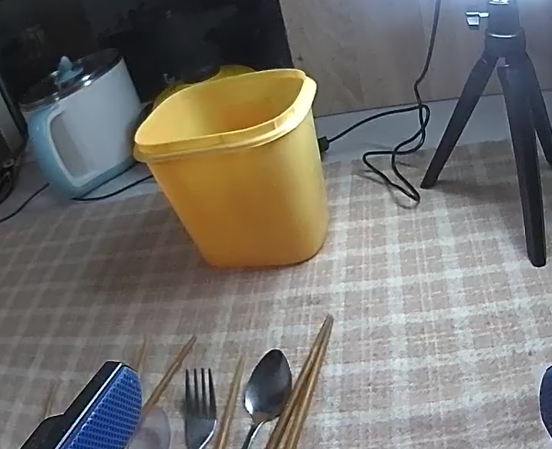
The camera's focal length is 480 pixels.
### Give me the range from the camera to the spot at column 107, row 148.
0.630m

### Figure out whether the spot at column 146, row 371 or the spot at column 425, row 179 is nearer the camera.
the spot at column 146, row 371

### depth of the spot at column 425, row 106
0.584m

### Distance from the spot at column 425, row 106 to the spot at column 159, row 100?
0.346m

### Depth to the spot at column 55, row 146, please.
0.577m

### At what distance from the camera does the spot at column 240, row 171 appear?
0.351m

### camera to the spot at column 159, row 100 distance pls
0.594m

